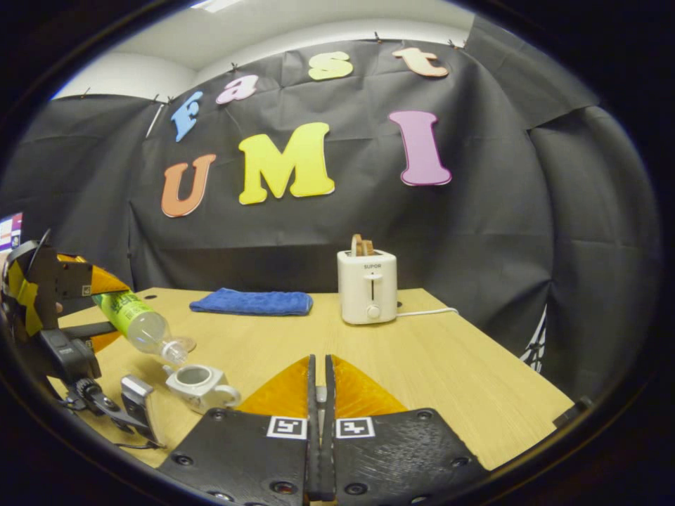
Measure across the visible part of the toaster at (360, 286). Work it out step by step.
Real span ≈ 12.6 cm
Opposite edges: (338, 288), (396, 285)
Apparent span = √((396 − 338)² + (288 − 285)²) = 58 px
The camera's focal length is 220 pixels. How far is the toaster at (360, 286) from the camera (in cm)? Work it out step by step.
Distance = focal length × real span ÷ apparent span = 220 × 12.6 ÷ 58 = 47.8 cm
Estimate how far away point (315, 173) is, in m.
0.685
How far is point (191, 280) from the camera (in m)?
0.810
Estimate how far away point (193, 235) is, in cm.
78.9
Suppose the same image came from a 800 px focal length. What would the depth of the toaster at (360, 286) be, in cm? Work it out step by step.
Distance = focal length × real span ÷ apparent span = 800 × 12.6 ÷ 58 = 173.8 cm
